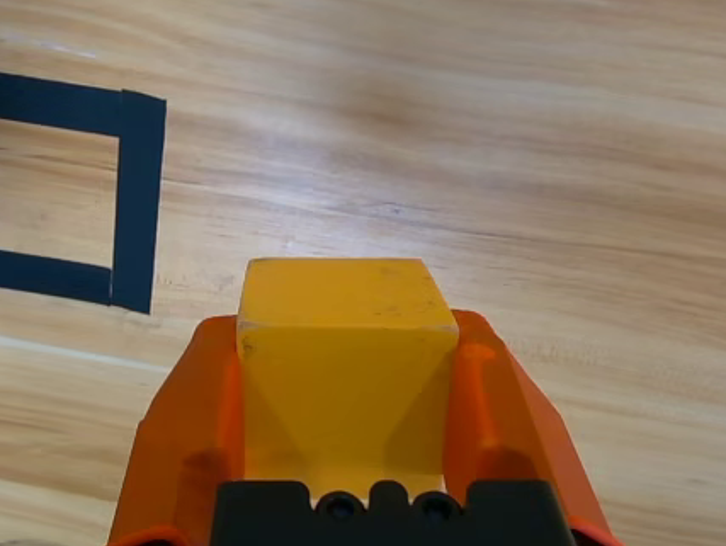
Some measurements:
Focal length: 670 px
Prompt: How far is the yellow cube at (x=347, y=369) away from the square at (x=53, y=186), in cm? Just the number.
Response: 22.6

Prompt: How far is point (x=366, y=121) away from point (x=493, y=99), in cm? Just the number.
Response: 5.3

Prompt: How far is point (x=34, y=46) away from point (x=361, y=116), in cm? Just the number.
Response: 14.1

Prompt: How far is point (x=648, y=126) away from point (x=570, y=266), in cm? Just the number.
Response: 6.6

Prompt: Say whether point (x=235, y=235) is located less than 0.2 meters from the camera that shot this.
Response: no

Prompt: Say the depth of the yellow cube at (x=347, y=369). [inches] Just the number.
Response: 5.0

